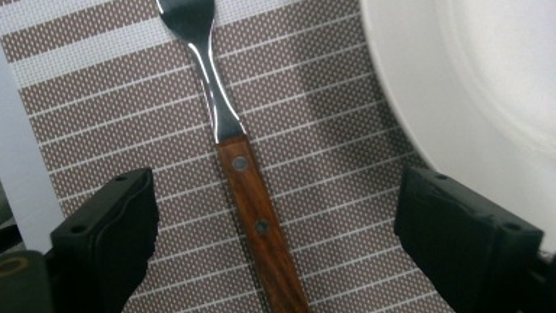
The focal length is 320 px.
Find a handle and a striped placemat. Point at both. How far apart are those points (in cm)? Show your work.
Handle: at (277, 274), depth ≈ 13.1 cm
Striped placemat: at (103, 68), depth ≈ 13.3 cm
Offset in the image plane ≈ 11.4 cm
Depth offset = 13.3 − 13.1 = 0.2 cm
Straight-line distance = √(offset in the image plane² + depth offset²) = √(11.4² + 0.2²) = 11.4 cm
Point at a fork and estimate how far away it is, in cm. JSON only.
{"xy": [186, 7], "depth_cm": 12.8}
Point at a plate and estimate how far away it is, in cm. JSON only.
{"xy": [462, 44], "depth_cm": 12.2}
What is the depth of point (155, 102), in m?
0.14
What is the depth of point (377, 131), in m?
0.14
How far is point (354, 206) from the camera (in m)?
0.14
